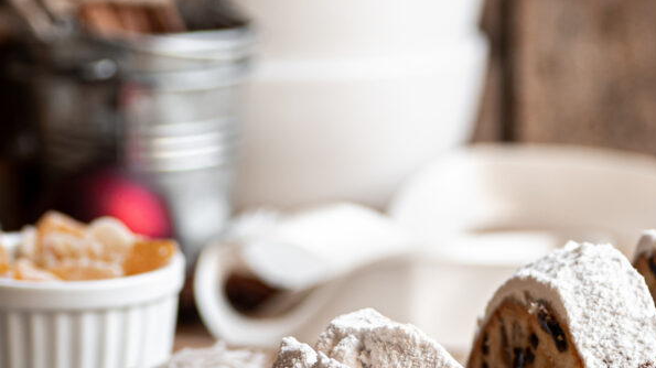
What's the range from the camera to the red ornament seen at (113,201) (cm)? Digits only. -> 79.2
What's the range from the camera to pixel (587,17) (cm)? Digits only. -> 95.7
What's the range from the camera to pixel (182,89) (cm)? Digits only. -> 80.0
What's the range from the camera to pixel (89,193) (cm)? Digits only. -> 79.0
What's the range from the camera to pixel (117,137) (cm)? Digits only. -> 79.9
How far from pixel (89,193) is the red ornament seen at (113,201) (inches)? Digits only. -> 0.3
